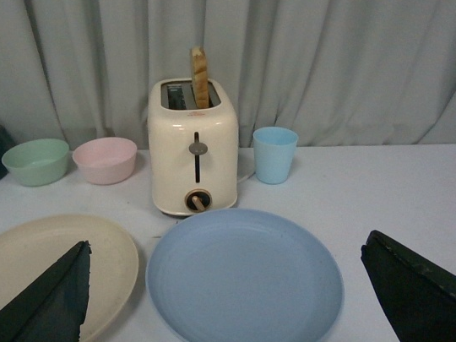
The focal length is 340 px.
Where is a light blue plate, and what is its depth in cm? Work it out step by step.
Position in the image: (244, 290)
Edge pixels: (158, 241), (330, 327)
Size in pixels = sqrt((330 - 158)^2 + (327 - 241)^2) = 192 px
Physical size: about 21.8 cm
Distance = focal length * physical size / size in pixels = 340 * 21.8 / 192 = 38.6 cm
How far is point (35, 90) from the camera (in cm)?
64.1
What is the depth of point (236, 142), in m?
0.482
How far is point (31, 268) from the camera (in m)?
0.431
